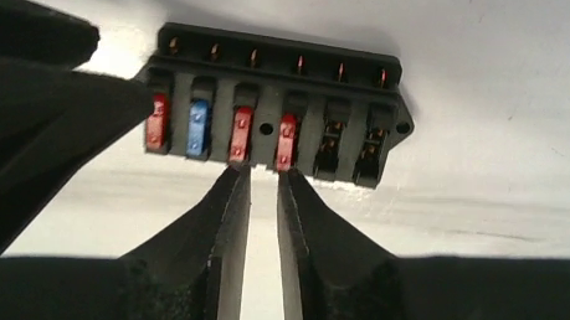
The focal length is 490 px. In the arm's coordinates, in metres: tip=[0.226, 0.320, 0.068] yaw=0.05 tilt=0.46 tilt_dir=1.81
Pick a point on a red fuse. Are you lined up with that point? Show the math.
Red fuse: pixel (241, 124)
Spot straight below the gripper: (265, 130)
Gap right in the image ≈ -0.008 m
Gap up in the image ≈ 0.004 m
Image right, in the arm's axes = (cos(yaw), sin(yaw)) = (cos(0.05), sin(0.05)) = (0.999, 0.050)
Image up, in the arm's axes = (-sin(yaw), cos(yaw)) = (-0.050, 0.999)
Move = gap right × image right + gap up × image up = -0.008 × (0.999, 0.050) + 0.004 × (-0.050, 0.999) = (-0.008, 0.004) m
Target = tip + move = (0.226, 0.320) + (-0.008, 0.004) = (0.218, 0.324) m
Distance to move = √((-0.008)² + 0.004²) = 0.009 m
Lined up (within 0.02 m)? 0.009 < 0.02, so yes
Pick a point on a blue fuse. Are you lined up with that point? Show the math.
Blue fuse: pixel (200, 108)
Spot straight below the gripper: (265, 130)
Gap right in the image ≈ -0.023 m
Gap up in the image ≈ 0.010 m
Image right, in the arm's axes = (cos(yaw), sin(yaw)) = (cos(0.05), sin(0.05)) = (0.999, 0.050)
Image up, in the arm's axes = (-sin(yaw), cos(yaw)) = (-0.050, 0.999)
Move = gap right × image right + gap up × image up = -0.023 × (0.999, 0.050) + 0.010 × (-0.050, 0.999) = (-0.023, 0.009) m
Target = tip + move = (0.226, 0.320) + (-0.023, 0.009) = (0.203, 0.329) m
Distance to move = √((-0.023)² + 0.009²) = 0.025 m
Lined up (within 0.02 m)? 0.025 ≥ 0.02, so no
